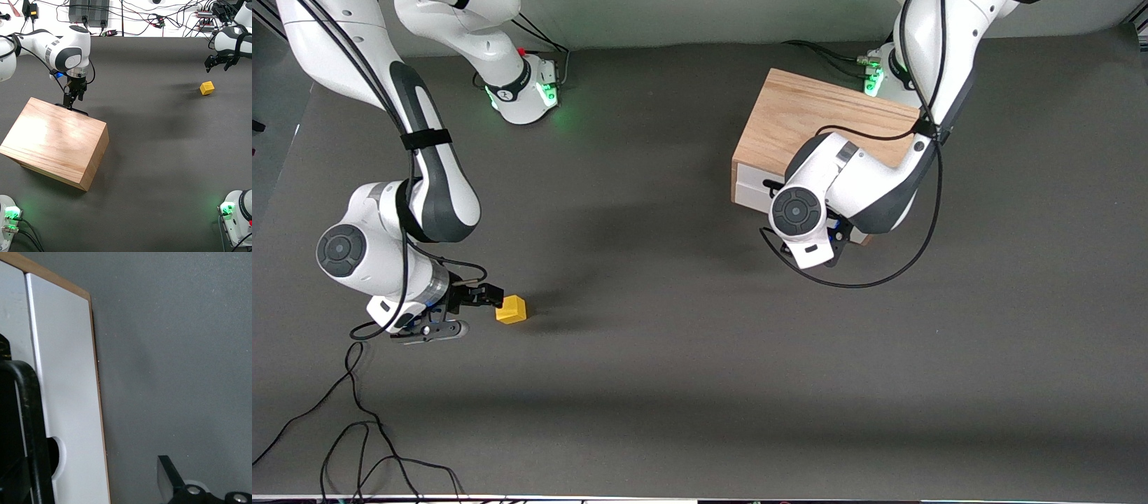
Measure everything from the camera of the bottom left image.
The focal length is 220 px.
* **planar TCP move to the black bar handle near <31, 419> (cm; count right and down as positive):** [-4, -5]
